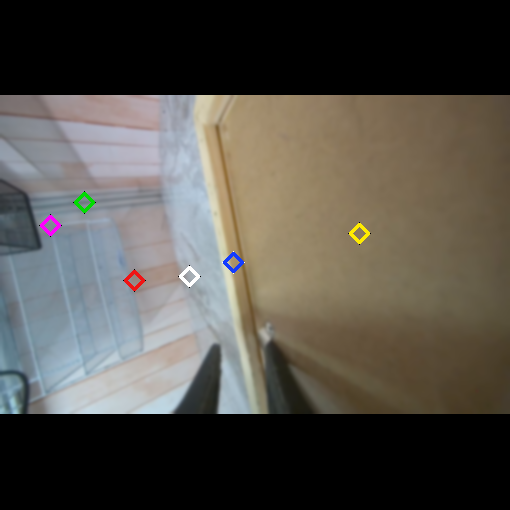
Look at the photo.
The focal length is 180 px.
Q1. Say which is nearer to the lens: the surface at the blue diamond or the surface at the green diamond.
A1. surface at the blue diamond

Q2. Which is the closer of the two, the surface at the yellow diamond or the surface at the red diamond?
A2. surface at the yellow diamond

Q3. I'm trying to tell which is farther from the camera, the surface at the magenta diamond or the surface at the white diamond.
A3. surface at the magenta diamond

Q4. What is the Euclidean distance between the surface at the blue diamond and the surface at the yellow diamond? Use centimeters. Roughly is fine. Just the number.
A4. 7

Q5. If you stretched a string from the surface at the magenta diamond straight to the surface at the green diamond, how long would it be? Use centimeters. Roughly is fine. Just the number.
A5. 10

